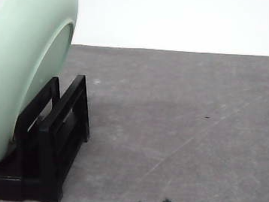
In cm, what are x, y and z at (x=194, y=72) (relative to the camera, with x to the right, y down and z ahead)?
(10.6, -5.1, 60.4)

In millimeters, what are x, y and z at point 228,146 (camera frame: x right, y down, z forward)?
(110, 53, 391)

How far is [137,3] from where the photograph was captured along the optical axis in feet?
2.273

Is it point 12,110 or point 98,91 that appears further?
point 98,91

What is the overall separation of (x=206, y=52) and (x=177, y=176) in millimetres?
426

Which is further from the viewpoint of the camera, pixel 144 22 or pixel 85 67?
pixel 144 22

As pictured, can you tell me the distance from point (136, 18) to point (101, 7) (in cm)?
7.3

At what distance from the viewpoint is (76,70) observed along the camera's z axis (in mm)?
600

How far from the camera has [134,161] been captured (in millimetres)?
362

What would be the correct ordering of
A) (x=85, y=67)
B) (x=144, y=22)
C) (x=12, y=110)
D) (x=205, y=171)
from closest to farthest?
1. (x=12, y=110)
2. (x=205, y=171)
3. (x=85, y=67)
4. (x=144, y=22)

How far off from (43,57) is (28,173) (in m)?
0.108

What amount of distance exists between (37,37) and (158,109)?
0.256m

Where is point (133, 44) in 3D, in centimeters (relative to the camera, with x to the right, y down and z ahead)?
(-0.2, -11.7, 72.7)

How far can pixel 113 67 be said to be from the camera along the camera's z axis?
617 mm

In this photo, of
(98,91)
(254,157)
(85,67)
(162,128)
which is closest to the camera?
(254,157)

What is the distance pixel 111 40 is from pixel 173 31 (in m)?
0.130

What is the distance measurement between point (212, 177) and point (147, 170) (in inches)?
2.63

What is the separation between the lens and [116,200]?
30.7 cm

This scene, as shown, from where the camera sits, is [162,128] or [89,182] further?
[162,128]

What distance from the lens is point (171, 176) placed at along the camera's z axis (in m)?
0.339

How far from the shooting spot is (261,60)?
2.213 ft

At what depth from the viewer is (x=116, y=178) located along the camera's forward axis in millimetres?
335

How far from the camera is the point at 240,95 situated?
0.525 meters
